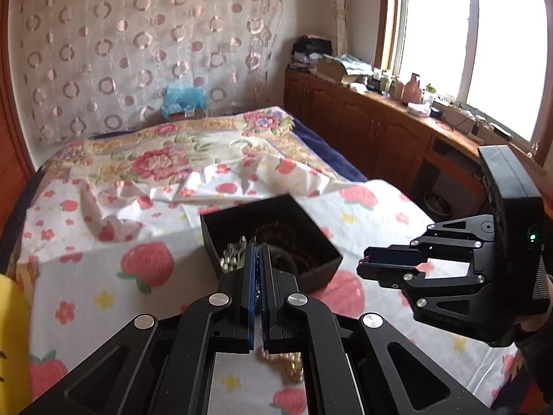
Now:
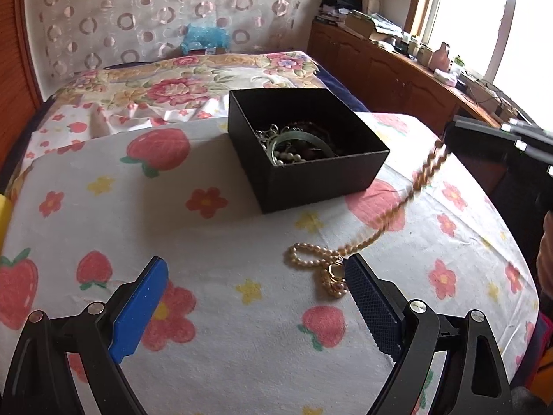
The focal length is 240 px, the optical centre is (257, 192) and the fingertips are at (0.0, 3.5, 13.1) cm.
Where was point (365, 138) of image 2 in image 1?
[321, 243]
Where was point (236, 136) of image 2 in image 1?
[210, 250]
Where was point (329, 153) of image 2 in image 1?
[290, 261]
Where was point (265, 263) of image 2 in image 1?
[242, 362]
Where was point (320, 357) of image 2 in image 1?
out of view
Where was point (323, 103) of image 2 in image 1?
[285, 207]
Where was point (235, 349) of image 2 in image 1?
out of view
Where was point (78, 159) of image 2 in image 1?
[80, 270]
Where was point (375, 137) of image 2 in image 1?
[328, 243]
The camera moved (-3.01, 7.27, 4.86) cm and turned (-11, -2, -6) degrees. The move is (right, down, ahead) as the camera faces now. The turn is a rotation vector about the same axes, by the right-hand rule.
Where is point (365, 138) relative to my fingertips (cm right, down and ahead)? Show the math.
Same point in image 1: (321, 243)
Lens distortion: too large to triangulate
Estimated depth ≈ 23.0 cm
Right of the camera ≈ 11.4 cm
Down from the camera ≈ -5.7 cm
From the fingertips = (right, down, depth) - fingertips = (11.4, -5.7, 23.0) - (0.0, 3.5, 13.1) = (11.4, -9.2, 9.9) cm
Between the fingers? no
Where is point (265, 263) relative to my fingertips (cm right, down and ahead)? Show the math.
Same point in image 1: (242, 362)
Lens distortion: too large to triangulate
Estimated depth ≈ 17.9 cm
Right of the camera = (x - centre x) × depth / focal length = (265 - 257) × 17.9 / 240 = 0.6 cm
Down from the camera = (y - centre y) × depth / focal length = (263 - 192) × 17.9 / 240 = 5.3 cm
From the fingertips = (right, down, depth) - fingertips = (0.6, 5.3, 17.9) - (0.0, 3.5, 13.1) = (0.6, 1.8, 4.8) cm
Between the fingers? no
